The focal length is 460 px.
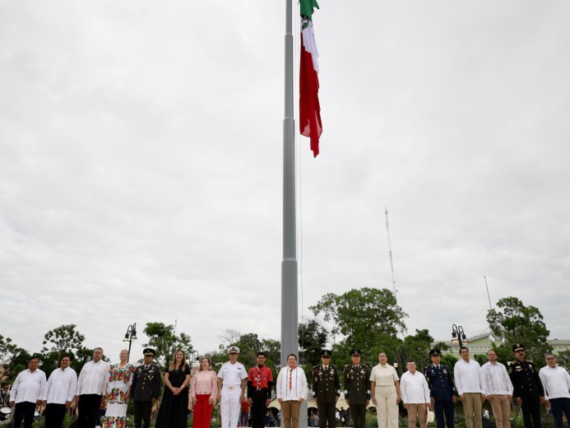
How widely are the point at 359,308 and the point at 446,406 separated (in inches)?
1382

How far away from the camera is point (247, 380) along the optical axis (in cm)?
1100

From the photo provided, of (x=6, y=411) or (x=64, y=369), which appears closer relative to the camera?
(x=64, y=369)

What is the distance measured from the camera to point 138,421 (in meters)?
9.99

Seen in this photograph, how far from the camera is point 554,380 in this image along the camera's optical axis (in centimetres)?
993

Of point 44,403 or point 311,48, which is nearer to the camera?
point 44,403

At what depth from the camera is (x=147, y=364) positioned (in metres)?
10.4

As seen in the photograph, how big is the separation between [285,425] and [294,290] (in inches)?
155

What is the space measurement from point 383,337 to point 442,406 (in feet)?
104

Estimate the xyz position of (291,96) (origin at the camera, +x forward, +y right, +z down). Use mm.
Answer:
(14803, 217, -3805)

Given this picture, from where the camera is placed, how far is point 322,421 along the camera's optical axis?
9.58m

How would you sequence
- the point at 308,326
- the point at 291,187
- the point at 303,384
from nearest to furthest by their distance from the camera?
the point at 303,384, the point at 291,187, the point at 308,326

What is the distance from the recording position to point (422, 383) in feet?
33.2

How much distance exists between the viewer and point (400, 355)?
4013 centimetres

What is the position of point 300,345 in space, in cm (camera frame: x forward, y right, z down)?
(5281, 181, 1494)

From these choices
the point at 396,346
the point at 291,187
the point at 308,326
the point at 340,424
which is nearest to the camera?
the point at 291,187

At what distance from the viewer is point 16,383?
10208 mm

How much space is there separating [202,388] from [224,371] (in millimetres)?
618

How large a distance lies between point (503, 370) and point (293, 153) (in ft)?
26.5

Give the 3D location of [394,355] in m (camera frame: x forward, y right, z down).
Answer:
(39.42, 9.36, 12.08)

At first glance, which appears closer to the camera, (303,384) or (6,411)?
(303,384)

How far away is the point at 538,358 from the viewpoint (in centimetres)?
4354

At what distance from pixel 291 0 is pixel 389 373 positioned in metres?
12.3
